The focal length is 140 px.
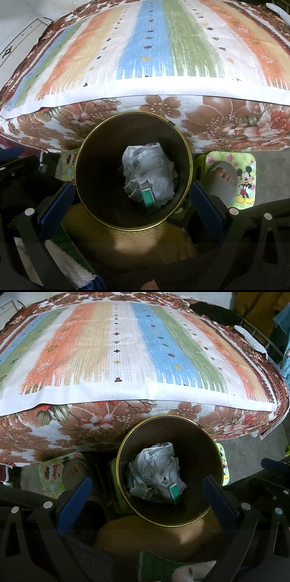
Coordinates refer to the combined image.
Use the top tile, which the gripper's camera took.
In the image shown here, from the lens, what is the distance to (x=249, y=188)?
1.295ft

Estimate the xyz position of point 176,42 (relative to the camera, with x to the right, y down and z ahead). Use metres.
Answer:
(0.085, -0.256, 0.283)

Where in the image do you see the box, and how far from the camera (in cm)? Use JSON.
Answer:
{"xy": [147, 198], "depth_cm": 33.4}

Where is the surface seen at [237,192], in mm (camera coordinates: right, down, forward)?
(328, 165, 405)

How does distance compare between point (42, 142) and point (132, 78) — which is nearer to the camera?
point (132, 78)

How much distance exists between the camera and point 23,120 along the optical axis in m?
0.376

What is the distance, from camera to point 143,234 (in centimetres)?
25.2

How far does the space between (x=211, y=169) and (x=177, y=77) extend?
1.075 ft

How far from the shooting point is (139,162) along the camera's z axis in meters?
0.385

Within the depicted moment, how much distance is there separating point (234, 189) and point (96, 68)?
0.534 metres

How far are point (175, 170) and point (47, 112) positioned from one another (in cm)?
41.6

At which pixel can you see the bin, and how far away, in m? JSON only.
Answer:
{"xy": [86, 163], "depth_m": 0.319}

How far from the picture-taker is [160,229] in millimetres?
259

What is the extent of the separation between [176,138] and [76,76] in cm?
30.4

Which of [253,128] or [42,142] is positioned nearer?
[253,128]

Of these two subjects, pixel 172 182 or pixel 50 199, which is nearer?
pixel 50 199

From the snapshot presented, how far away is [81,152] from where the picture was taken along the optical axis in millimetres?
302

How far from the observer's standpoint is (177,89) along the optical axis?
0.258 metres

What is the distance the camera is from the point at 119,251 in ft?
0.747

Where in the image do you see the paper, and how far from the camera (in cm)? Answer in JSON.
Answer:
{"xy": [149, 170], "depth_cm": 38.1}
